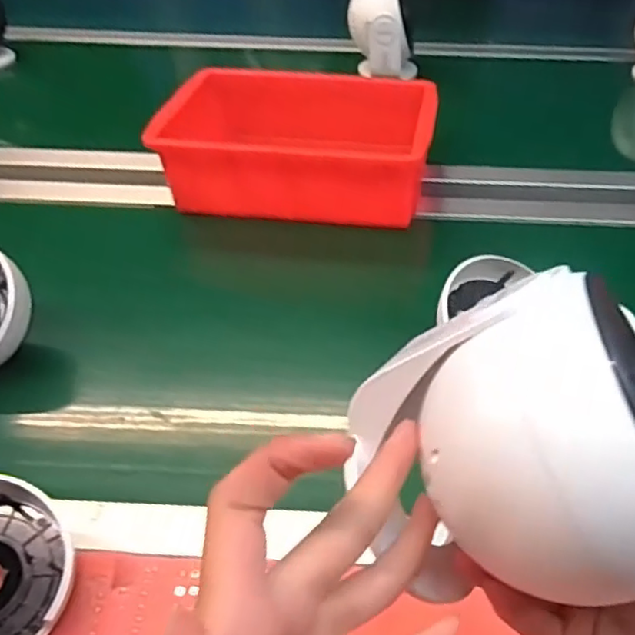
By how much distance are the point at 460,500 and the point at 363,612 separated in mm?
50

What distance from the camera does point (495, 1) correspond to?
238.5 cm

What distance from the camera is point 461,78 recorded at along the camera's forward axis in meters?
1.06

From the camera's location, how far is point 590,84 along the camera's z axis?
3.400 feet

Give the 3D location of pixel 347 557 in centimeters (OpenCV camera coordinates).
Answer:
(1.0, 7.7, 18.4)

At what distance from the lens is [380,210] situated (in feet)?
2.23

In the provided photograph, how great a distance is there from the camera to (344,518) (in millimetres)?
187

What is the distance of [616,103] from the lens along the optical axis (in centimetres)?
102.5

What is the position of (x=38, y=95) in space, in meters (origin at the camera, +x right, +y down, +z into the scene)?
(-0.503, -0.398, 1.329)

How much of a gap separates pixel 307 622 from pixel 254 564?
0.03 meters

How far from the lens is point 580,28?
236.3cm

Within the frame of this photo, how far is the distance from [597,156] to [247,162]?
2.278 feet

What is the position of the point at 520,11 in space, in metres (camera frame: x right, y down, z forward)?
(0.778, -1.114, 2.375)

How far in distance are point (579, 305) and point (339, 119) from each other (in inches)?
27.78

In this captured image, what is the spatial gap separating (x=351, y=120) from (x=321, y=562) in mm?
729

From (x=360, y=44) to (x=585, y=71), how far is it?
1.249ft

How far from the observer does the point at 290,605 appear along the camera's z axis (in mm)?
165

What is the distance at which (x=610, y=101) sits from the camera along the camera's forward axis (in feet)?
3.39
